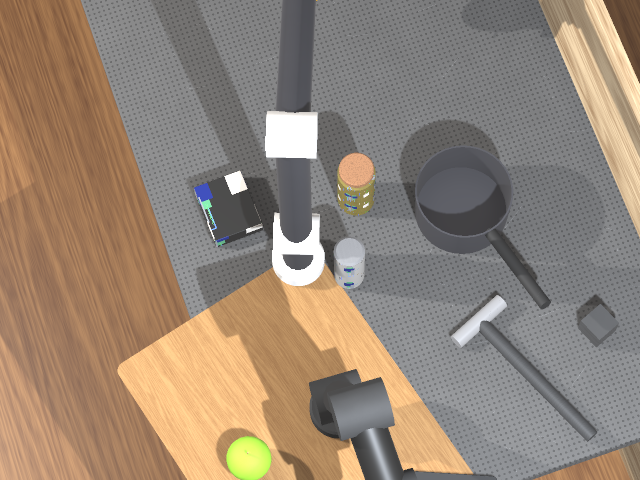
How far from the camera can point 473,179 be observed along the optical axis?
3603mm

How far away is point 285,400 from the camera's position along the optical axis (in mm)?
3478

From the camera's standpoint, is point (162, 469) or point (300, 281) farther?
point (162, 469)

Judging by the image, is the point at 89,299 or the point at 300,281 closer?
the point at 300,281

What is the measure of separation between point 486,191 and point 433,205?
98 millimetres

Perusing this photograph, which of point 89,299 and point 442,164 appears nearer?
point 442,164

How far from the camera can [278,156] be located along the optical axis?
3068 mm

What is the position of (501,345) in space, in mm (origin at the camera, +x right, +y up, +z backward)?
(312, -181, -3481)

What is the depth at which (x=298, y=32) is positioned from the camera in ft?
10.334

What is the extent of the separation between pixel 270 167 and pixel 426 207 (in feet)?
0.946

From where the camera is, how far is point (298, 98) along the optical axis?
3.081 meters

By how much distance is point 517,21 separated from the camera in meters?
3.708

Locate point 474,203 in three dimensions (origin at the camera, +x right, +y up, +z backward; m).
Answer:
(0.274, 0.065, -3.589)

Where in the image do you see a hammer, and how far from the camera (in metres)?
[520, 363], 3.470 metres

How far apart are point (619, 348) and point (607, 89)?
0.448 m

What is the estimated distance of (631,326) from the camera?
3.515 m

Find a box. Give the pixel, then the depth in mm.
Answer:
(228, 208), 3557 mm

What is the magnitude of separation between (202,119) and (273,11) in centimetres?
24.8

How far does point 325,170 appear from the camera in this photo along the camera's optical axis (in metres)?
3.617
